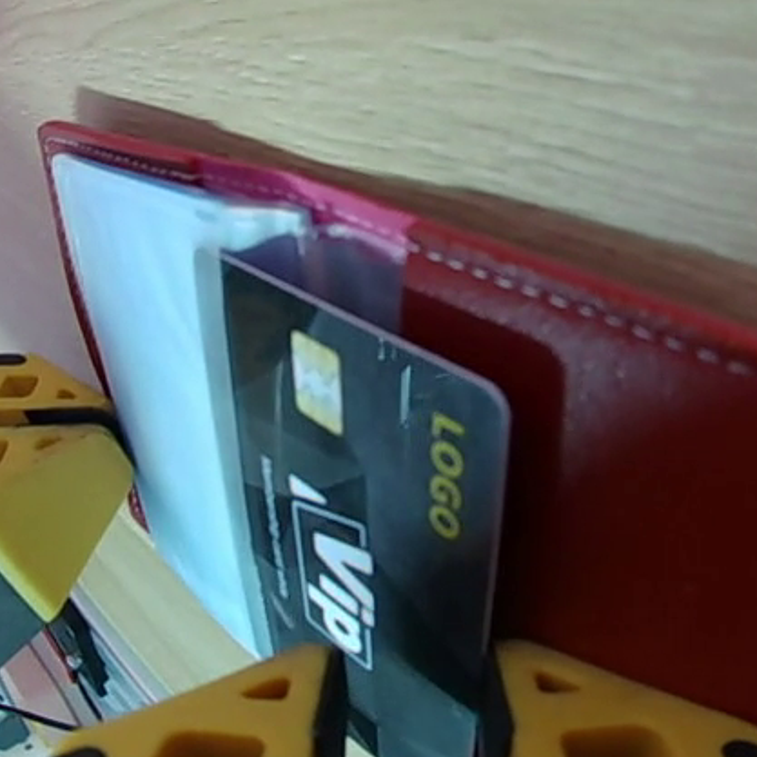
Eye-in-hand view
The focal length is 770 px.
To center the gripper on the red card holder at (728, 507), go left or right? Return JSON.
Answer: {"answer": "right"}
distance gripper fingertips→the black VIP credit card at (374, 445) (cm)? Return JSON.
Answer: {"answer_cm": 3.3}
